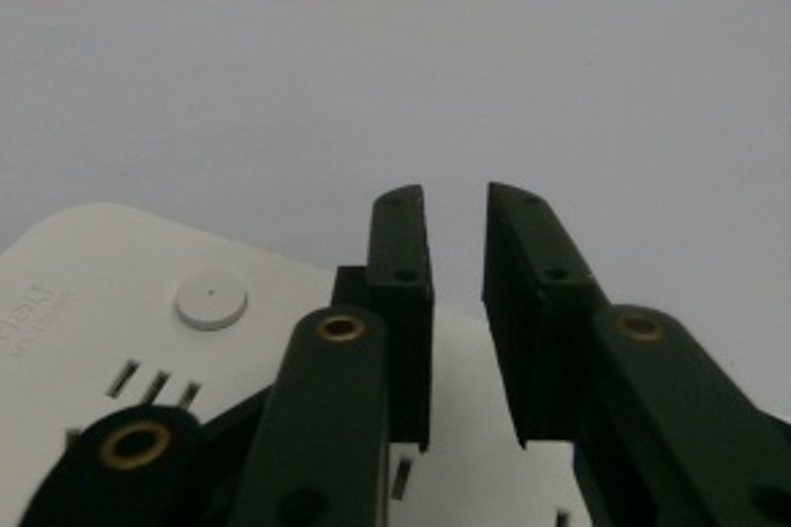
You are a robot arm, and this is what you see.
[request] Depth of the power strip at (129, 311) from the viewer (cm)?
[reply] 11.9 cm
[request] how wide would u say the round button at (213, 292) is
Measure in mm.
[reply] 14 mm
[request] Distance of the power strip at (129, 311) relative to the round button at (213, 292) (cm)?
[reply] 1.7 cm
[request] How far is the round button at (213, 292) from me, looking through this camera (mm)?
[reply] 123 mm
